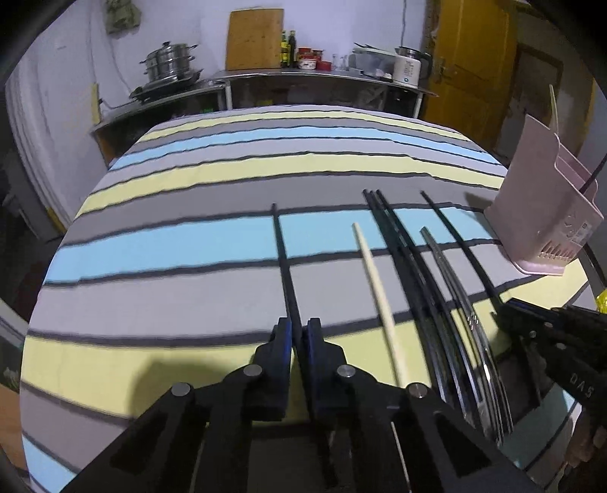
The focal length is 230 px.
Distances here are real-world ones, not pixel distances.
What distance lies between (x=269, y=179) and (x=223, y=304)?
0.135 metres

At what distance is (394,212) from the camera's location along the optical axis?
0.192m

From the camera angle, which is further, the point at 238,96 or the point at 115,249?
the point at 238,96

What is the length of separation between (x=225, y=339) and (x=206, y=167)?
7.78 inches

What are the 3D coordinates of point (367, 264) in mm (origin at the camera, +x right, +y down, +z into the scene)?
(46, 0, 156)

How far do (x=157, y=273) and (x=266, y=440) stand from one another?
12.9 centimetres

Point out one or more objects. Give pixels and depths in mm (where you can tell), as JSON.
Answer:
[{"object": "wooden board", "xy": [254, 38]}, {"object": "yellow door", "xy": [466, 64]}, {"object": "pale chopstick", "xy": [375, 284], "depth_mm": 145}, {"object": "striped tablecloth", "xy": [189, 246], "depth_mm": 161}, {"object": "steel counter", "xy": [278, 72], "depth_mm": 835}, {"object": "steamer pot", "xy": [169, 62]}]

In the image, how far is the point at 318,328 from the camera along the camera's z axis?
0.360 feet

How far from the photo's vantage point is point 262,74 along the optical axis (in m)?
0.757

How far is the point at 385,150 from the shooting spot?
0.274 m

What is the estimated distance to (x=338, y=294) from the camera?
14.2 cm

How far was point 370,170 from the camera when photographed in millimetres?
235

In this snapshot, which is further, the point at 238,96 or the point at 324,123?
the point at 238,96

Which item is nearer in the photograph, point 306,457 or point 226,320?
point 306,457

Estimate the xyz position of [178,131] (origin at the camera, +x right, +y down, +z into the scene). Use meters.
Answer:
(-0.217, -0.238, 0.323)

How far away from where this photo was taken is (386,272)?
153mm

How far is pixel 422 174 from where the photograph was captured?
238mm

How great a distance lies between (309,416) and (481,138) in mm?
2121
